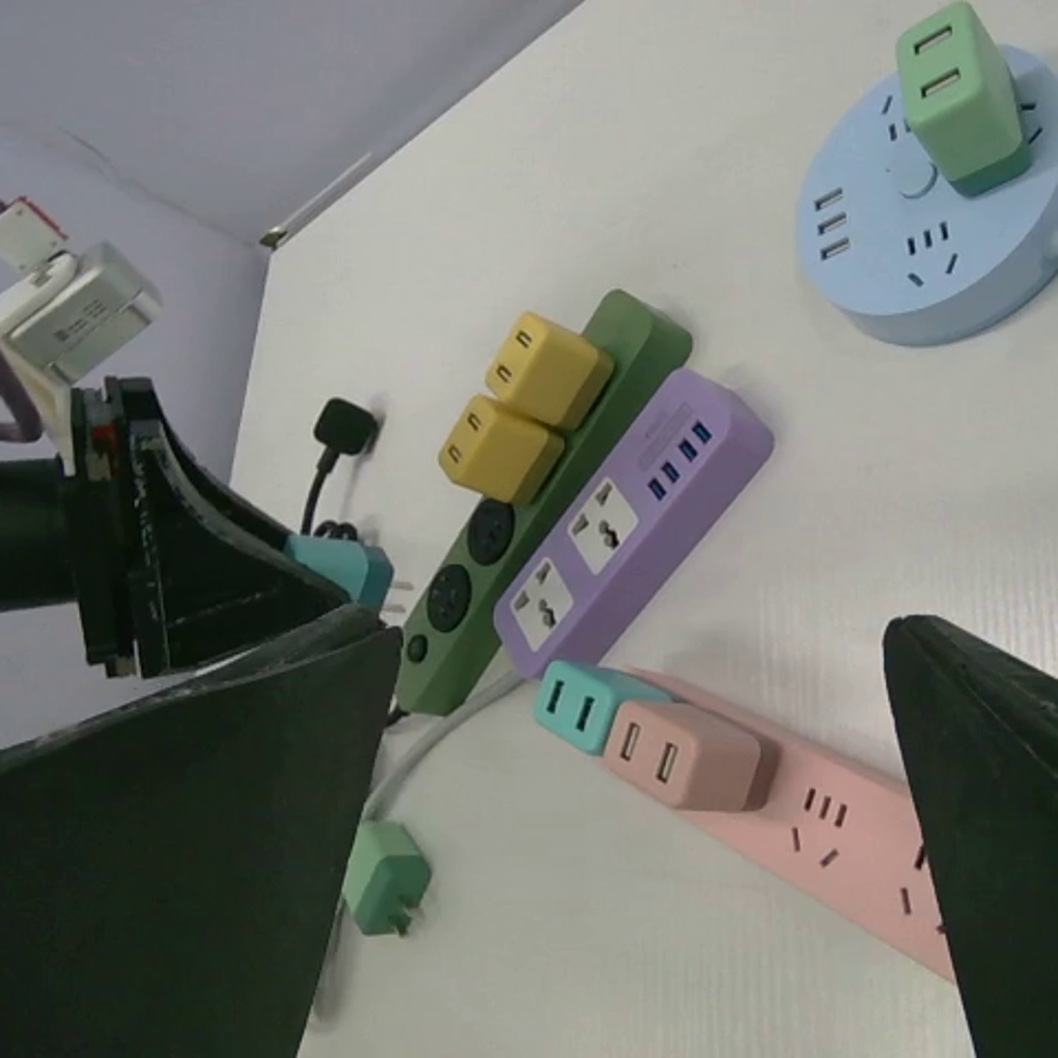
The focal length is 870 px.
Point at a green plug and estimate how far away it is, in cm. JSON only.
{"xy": [957, 87], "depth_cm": 26.1}
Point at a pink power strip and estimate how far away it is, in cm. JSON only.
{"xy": [825, 821], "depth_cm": 28.3}
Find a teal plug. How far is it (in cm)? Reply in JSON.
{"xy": [360, 567], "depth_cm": 38.9}
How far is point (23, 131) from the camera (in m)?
0.76
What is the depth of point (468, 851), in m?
0.44
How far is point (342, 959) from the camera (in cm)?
48.9
